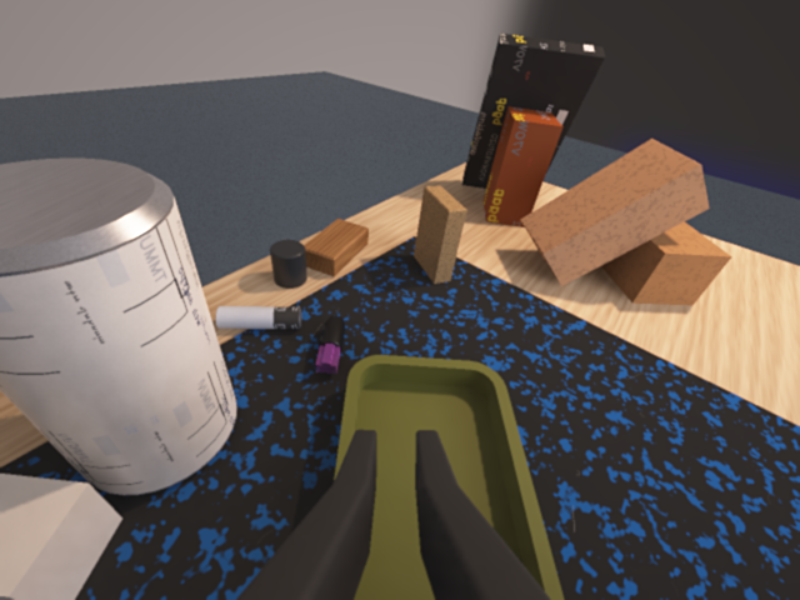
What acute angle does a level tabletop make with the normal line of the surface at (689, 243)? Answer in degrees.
90
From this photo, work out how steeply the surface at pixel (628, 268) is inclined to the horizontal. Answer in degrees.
90
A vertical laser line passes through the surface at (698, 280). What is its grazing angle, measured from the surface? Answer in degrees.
0
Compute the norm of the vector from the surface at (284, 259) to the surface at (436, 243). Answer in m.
0.112
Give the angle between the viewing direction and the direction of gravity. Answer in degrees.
50
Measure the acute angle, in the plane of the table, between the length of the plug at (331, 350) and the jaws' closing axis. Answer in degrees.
90
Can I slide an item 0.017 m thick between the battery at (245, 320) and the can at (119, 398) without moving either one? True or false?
True
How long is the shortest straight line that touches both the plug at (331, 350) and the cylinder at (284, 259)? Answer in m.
0.050
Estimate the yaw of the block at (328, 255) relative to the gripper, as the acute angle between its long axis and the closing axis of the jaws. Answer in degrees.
67
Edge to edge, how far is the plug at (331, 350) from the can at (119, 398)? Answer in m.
0.044
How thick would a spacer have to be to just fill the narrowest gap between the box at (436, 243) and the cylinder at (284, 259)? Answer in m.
0.094
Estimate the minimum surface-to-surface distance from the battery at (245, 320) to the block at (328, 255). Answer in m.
0.051
